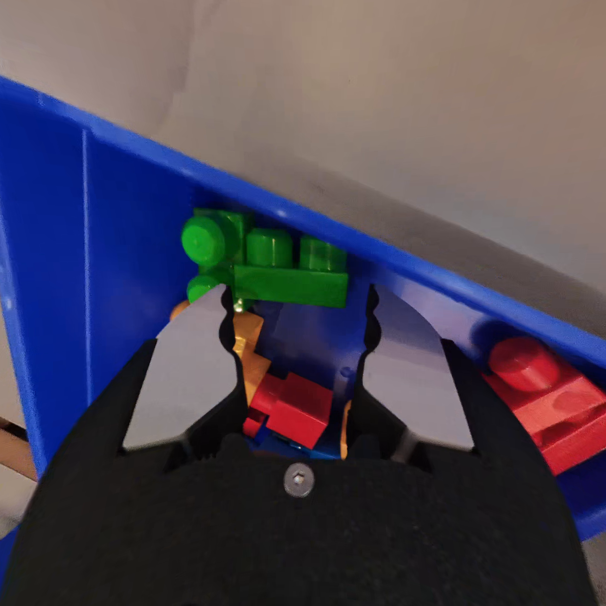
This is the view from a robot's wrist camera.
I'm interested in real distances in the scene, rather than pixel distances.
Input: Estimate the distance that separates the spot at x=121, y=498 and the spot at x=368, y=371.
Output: 6.4 centimetres
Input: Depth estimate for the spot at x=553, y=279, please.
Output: 14.0 centimetres
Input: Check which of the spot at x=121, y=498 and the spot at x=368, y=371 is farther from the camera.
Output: the spot at x=368, y=371
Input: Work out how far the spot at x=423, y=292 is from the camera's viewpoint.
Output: 15.6 centimetres
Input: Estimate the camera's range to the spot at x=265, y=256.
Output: 13.9 centimetres
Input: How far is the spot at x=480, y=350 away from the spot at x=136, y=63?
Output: 26.6 centimetres
